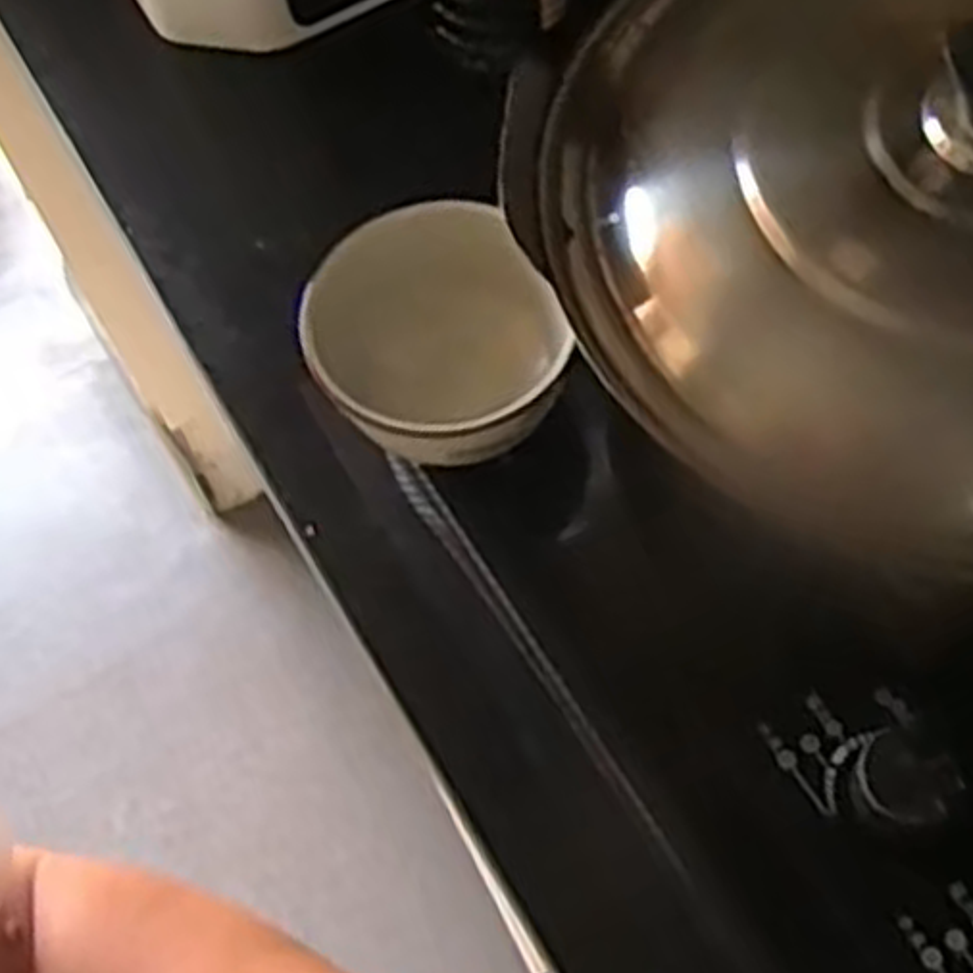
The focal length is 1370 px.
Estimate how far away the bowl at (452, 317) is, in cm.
63.0
